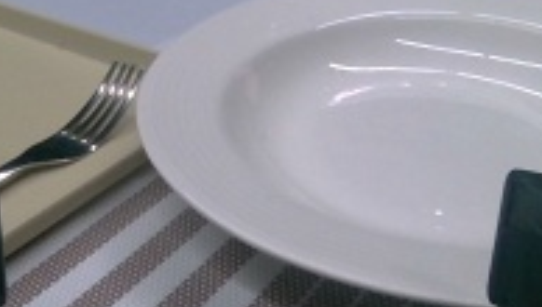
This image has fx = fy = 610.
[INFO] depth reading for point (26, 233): 19 centimetres
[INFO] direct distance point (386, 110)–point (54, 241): 14 centimetres
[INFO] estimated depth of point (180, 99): 22 centimetres
